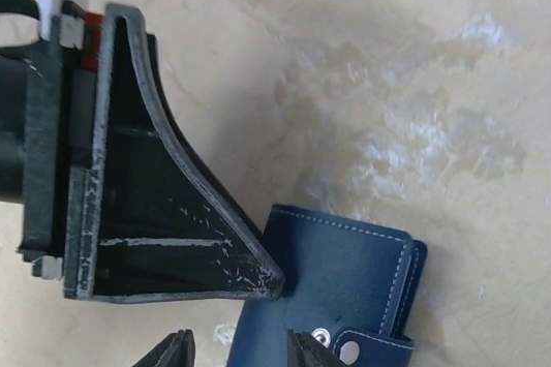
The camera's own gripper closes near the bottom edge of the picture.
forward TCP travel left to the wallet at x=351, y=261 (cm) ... 4.7
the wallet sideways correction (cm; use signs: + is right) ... +4.7
